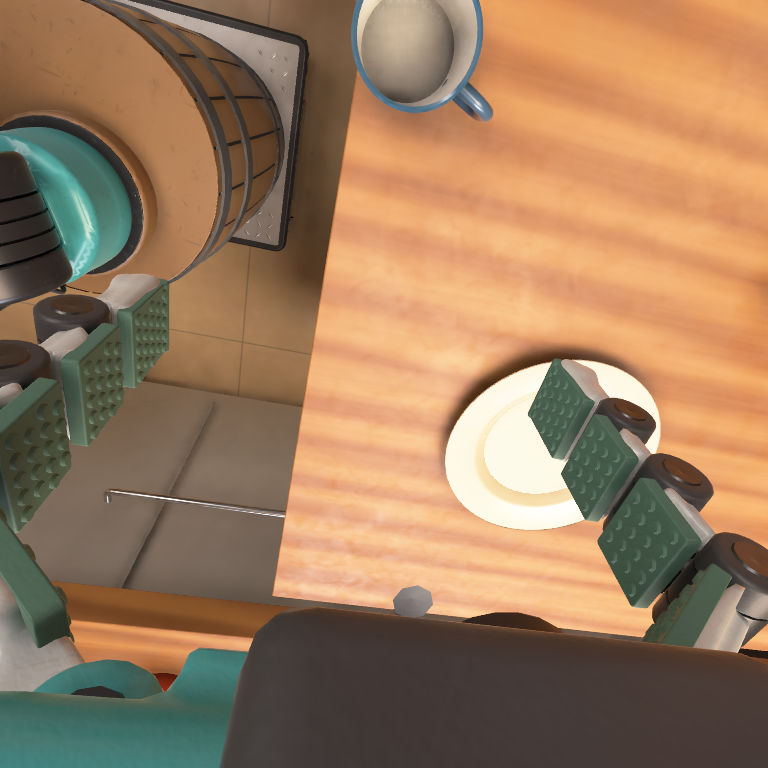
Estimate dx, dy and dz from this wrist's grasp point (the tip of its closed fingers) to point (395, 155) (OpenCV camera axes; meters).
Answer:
(0.017, -0.204, 0.302)

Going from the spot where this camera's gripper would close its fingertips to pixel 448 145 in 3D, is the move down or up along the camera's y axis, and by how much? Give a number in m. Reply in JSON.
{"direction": "up", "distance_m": 0.212}

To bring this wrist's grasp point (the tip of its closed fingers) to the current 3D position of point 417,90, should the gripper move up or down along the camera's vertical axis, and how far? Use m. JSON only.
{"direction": "up", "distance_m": 0.246}

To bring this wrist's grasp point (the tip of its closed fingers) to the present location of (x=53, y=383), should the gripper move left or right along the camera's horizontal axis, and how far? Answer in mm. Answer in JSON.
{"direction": "left", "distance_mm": 54}

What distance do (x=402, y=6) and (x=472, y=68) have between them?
111mm

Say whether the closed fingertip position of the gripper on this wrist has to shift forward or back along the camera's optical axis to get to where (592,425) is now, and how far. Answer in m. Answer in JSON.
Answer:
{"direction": "back", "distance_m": 0.022}

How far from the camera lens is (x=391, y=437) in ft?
2.02

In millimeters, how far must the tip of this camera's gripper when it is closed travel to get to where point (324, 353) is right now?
409

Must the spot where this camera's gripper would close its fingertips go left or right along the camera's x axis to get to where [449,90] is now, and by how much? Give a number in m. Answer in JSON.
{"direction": "right", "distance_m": 0.054}

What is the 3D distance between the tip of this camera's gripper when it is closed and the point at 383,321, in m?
0.39

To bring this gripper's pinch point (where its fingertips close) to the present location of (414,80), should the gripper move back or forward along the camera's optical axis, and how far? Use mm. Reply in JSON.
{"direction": "forward", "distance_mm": 267}

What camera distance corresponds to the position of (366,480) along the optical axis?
25.64 inches

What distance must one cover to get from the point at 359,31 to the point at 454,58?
3.59 inches

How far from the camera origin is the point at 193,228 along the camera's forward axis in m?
0.67

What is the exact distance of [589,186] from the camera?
0.47 m

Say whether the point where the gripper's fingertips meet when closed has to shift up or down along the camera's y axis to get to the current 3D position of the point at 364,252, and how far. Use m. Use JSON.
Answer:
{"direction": "up", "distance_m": 0.126}

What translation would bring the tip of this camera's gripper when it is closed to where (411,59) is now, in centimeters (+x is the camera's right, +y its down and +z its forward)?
(2.9, -26.5, 25.9)

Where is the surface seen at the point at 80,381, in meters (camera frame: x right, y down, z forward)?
(-0.061, -0.001, 0.096)

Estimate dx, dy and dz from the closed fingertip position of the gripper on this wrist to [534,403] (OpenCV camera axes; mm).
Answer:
(55, 16, 9)

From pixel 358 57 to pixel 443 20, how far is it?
11.7cm
